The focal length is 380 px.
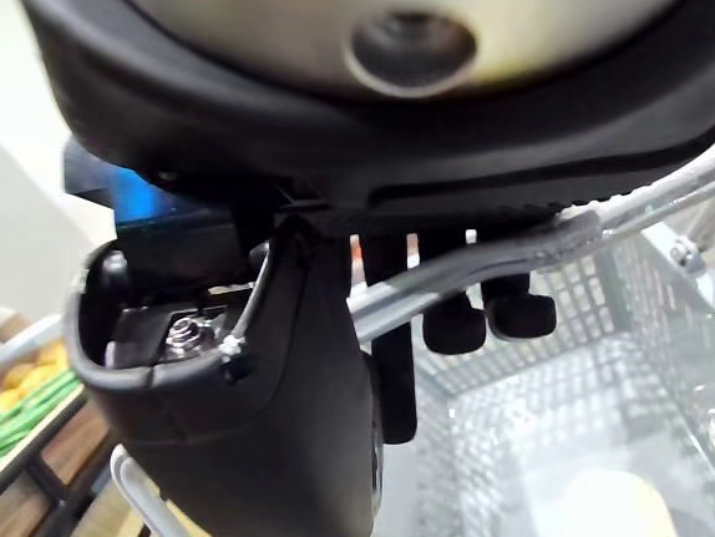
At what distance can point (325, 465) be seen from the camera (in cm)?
6.7

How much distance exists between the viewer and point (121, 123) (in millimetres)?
49

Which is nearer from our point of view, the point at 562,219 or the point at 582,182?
the point at 582,182

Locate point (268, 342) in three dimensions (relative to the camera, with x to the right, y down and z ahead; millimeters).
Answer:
(-12, 10, 53)

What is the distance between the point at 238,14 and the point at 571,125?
0.04 meters

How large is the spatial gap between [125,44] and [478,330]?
0.12 metres

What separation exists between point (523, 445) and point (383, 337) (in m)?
0.33

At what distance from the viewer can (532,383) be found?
0.39 meters

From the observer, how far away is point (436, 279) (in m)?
0.10

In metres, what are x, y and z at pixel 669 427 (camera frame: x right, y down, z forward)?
(0.246, 0.126, 0.282)

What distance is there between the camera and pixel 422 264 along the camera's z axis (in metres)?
0.11

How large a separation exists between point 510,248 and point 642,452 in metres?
0.31

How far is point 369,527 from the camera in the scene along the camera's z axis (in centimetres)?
8.8

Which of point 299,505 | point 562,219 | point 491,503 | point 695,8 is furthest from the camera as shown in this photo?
point 491,503

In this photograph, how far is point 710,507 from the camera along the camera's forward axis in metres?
0.26

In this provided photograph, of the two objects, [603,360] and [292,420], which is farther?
[603,360]

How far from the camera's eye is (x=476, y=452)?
38.1cm

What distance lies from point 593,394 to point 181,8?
0.42 meters

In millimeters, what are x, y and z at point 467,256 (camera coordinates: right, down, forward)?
(30, -3, 101)

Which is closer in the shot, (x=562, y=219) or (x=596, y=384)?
(x=562, y=219)

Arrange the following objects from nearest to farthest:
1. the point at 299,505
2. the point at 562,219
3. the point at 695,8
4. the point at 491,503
the point at 695,8, the point at 299,505, the point at 562,219, the point at 491,503

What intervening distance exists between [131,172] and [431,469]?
0.41 meters

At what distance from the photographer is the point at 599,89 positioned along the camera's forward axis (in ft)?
0.15
